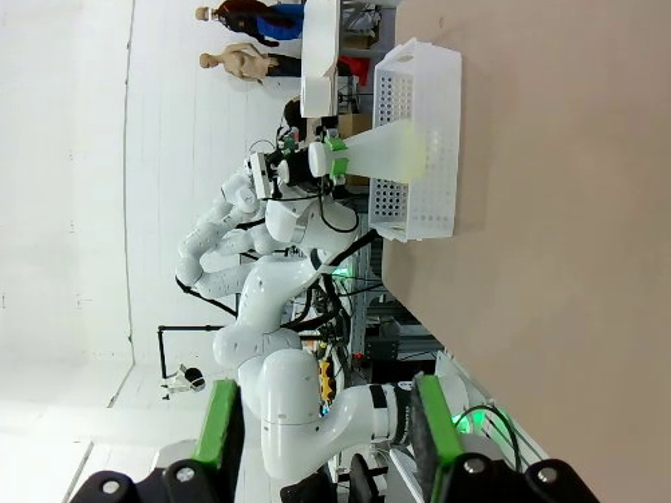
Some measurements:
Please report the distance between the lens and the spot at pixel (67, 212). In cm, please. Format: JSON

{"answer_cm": 430.9}

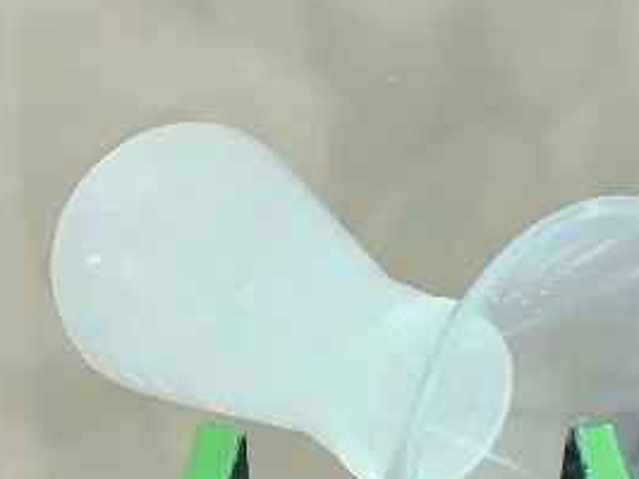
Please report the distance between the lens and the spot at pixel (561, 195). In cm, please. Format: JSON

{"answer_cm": 43.4}

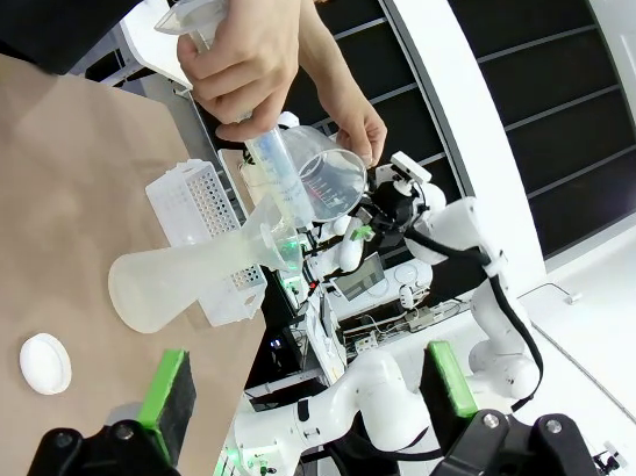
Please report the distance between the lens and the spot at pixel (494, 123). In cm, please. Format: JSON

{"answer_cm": 368.5}

